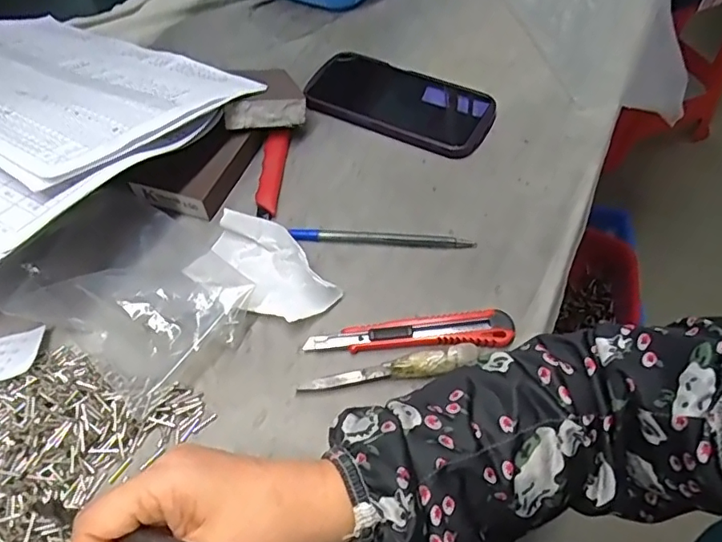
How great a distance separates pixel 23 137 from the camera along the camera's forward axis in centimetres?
35.9

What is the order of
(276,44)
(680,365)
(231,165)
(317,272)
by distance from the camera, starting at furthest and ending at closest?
(276,44) → (231,165) → (317,272) → (680,365)

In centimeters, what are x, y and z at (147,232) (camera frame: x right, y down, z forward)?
(-15.9, -2.8, 41.1)

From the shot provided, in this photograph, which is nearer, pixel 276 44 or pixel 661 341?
pixel 661 341

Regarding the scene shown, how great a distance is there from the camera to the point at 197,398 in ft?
1.167

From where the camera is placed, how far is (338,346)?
369 mm

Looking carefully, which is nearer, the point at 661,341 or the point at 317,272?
the point at 661,341

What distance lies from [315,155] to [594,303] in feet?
2.686

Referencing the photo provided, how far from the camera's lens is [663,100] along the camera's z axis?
0.561 meters

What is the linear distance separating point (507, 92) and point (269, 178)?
231mm

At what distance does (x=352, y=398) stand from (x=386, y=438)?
0.088 metres

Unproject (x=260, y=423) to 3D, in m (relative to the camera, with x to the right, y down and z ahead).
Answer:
(-0.063, 0.096, 0.346)

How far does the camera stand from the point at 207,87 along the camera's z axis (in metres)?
0.448

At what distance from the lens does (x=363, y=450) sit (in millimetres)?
263

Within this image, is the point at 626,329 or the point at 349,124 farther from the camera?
the point at 349,124

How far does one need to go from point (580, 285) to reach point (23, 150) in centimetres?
101.7

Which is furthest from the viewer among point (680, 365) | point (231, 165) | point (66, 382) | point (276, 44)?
point (276, 44)

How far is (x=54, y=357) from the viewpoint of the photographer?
37.1 cm

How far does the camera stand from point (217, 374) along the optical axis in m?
0.366

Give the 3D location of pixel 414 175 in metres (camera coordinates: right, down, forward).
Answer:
(0.044, -0.078, 0.454)

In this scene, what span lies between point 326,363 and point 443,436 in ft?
0.383

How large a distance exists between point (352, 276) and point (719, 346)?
227 mm

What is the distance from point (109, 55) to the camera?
19.46 inches
